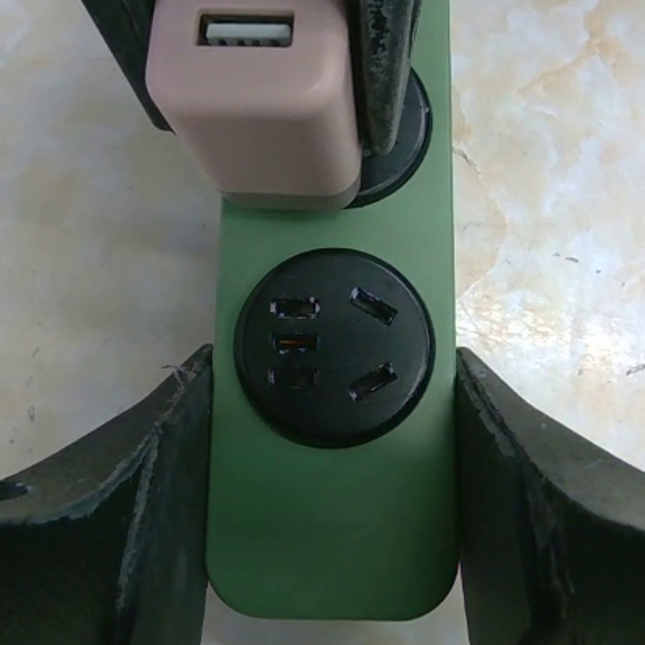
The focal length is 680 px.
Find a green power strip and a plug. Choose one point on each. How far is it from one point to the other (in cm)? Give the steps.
Green power strip: pixel (331, 534), depth: about 11.8 cm
Plug: pixel (249, 63), depth: about 8.6 cm
Difference across the image: about 7.3 cm
Depth difference = 11.8 - 8.6 = 3.2 cm
Total distance = sqrt(difference across the image^2 + depth difference^2) = sqrt(7.3^2 + 3.2^2) = 8.0 cm
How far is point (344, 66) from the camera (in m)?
0.09
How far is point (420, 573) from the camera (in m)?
0.12
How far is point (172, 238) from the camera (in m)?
0.17
